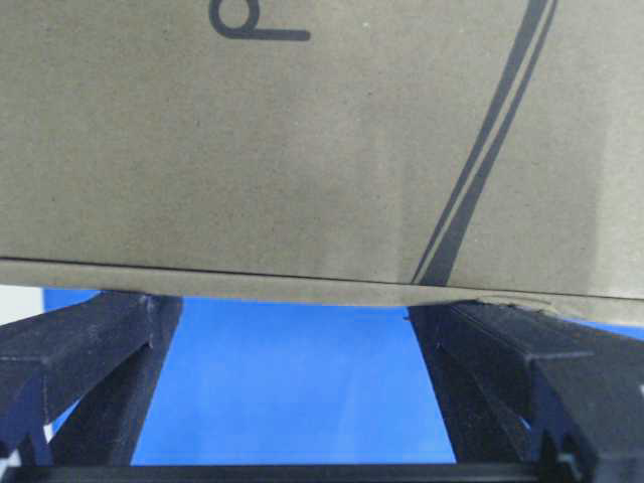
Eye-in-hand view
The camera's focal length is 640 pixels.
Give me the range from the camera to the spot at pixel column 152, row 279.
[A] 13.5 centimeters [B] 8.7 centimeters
A
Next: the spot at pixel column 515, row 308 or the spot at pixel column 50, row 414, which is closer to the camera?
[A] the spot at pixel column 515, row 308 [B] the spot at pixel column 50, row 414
B
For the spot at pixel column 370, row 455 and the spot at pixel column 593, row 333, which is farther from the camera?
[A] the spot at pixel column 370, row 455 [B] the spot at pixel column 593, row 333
A
